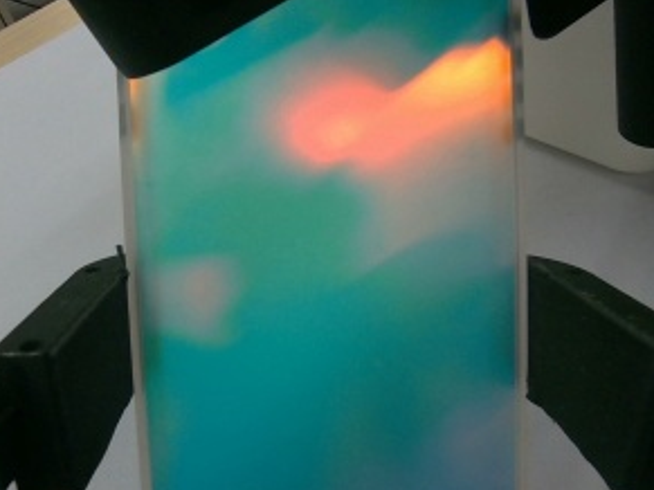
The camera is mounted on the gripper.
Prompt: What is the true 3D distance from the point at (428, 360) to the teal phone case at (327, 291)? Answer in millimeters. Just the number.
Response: 20

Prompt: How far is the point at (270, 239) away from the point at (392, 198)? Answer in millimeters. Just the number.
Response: 20

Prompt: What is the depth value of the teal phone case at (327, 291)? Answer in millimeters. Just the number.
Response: 77

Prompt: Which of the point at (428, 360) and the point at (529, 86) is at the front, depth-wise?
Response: point at (428, 360)

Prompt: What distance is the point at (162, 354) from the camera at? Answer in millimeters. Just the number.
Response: 76

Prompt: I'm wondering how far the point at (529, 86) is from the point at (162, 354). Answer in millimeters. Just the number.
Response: 225

